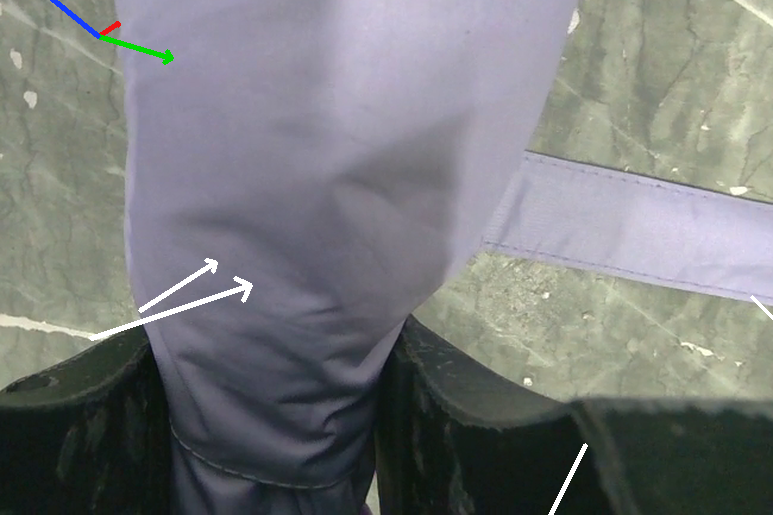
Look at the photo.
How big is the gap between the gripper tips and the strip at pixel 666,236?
approximately 4.3 in
